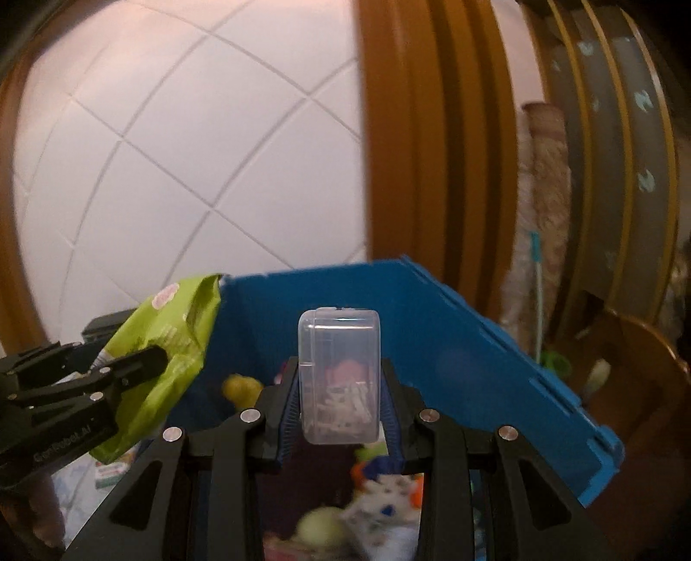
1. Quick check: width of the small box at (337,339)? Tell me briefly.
Best guess: 1.3 inches.
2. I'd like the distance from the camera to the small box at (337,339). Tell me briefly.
Around 4.1 inches.
